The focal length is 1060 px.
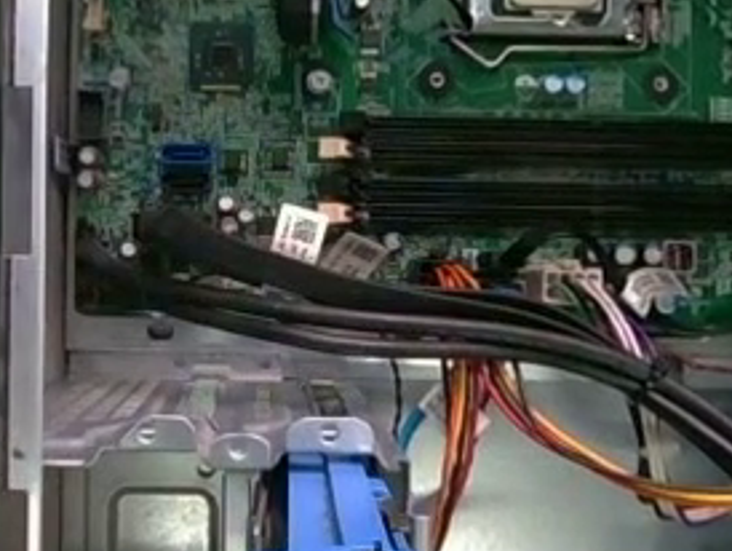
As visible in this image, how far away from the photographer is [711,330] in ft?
1.200

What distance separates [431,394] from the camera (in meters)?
0.313

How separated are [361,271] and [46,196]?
11.2 cm

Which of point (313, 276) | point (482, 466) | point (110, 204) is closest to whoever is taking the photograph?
point (313, 276)

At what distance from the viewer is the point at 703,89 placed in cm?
36.5

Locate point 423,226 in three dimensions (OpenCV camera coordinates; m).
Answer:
(0.018, -0.016, 0.353)

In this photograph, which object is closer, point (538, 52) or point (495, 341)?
point (495, 341)

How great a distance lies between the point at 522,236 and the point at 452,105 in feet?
0.161

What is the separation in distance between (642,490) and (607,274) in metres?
0.085

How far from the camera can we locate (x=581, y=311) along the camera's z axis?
0.333m

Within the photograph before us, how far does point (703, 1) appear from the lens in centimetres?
36.5

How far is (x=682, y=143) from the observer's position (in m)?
0.360

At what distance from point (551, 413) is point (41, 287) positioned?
22.6 centimetres

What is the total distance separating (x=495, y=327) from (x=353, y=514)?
12.9 cm

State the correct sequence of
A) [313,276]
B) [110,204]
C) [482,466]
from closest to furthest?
[313,276]
[110,204]
[482,466]

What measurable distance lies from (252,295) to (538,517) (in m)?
0.153

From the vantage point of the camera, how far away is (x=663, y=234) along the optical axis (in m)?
0.361

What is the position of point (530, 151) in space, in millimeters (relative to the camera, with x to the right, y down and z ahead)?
(54, -41, 355)

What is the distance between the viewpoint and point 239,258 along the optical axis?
0.921 ft

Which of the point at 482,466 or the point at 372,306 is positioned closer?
the point at 372,306

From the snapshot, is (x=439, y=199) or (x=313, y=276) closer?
(x=313, y=276)

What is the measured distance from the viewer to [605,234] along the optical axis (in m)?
0.357

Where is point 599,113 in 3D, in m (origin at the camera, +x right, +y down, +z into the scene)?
(0.077, -0.054, 0.361)
